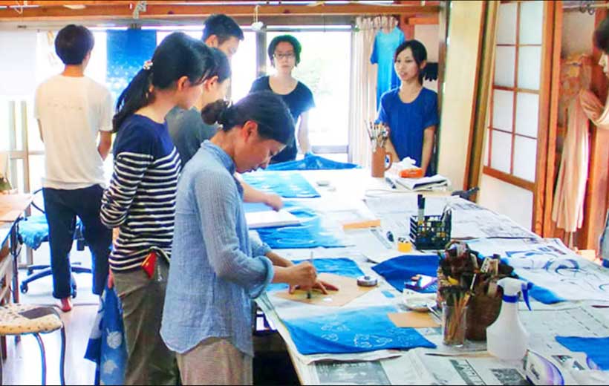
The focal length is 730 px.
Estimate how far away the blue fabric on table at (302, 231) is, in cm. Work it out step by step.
Endpoints: (258, 234), (341, 233)
Real size ≈ 29.1 cm
Size in pixels = √((341 - 258)² + (234 - 233)²) = 83 px
Distance from the camera = focal length × real size / size in pixels = 730 × 29.1 / 83 = 255.9 cm
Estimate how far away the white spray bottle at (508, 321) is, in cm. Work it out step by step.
Endpoints: (508, 277), (507, 361)
Real size ≈ 17.8 cm
Size in pixels = √((508 - 507)² + (361 - 277)²) = 84 px
Distance from the camera = focal length × real size / size in pixels = 730 × 17.8 / 84 = 154.7 cm
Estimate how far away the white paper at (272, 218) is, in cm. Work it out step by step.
Endpoints: (246, 222), (298, 218)
Real size ≈ 19.4 cm
Size in pixels = √((298 - 246)² + (222 - 218)²) = 52 px
Distance from the camera = focal length × real size / size in pixels = 730 × 19.4 / 52 = 272.3 cm
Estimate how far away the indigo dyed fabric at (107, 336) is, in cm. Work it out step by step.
Endpoints: (106, 288), (105, 385)
Real size ≈ 25.5 cm
Size in pixels = √((106 - 105)² + (385 - 288)²) = 97 px
Distance from the camera = focal length × real size / size in pixels = 730 × 25.5 / 97 = 191.9 cm
